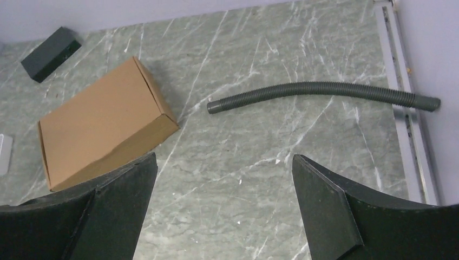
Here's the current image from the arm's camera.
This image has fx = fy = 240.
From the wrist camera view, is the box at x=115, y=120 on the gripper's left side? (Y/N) Y
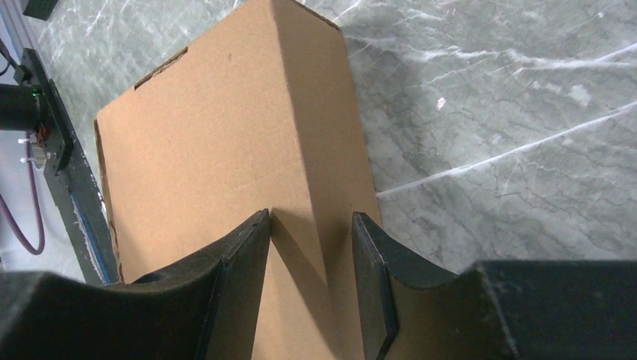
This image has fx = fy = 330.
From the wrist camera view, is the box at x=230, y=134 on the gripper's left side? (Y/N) Y
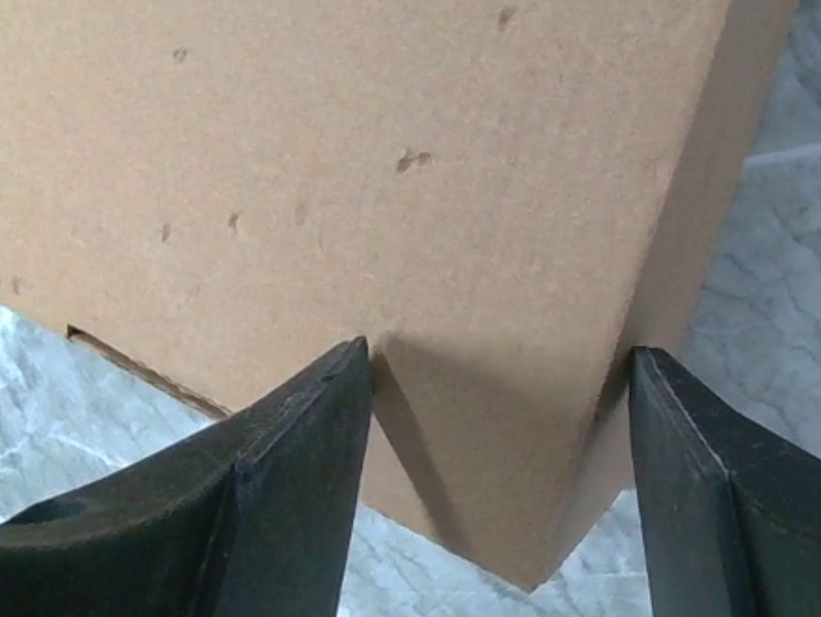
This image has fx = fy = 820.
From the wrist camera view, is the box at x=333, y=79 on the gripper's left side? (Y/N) Y
